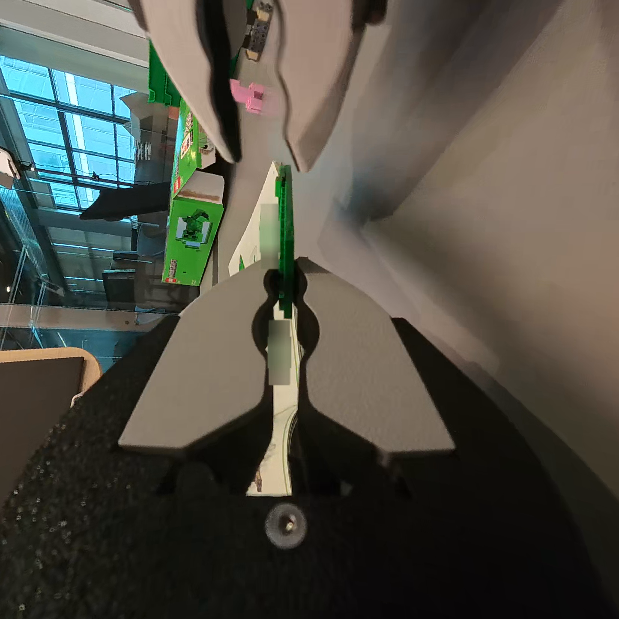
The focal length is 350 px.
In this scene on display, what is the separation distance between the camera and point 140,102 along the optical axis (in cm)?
364.0

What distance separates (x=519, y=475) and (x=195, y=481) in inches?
2.20

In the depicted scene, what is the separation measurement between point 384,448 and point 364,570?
0.021m

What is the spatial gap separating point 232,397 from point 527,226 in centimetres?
9.0

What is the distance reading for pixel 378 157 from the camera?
161 mm

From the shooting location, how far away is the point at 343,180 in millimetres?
189

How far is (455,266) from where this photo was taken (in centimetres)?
11.9

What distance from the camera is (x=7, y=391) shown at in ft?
1.362

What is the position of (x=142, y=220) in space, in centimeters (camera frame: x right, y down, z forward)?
(-213.5, -114.3, 414.3)

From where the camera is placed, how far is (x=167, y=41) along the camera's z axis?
113 millimetres

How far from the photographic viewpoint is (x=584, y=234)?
86mm

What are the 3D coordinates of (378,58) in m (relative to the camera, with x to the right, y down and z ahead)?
(0.033, -0.125, 0.166)

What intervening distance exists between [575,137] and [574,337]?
49mm

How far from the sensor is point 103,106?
398.7 centimetres

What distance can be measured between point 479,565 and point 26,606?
0.189 feet

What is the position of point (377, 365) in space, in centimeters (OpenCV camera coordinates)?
(1.5, 1.3, 8.4)

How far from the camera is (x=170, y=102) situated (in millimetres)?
561
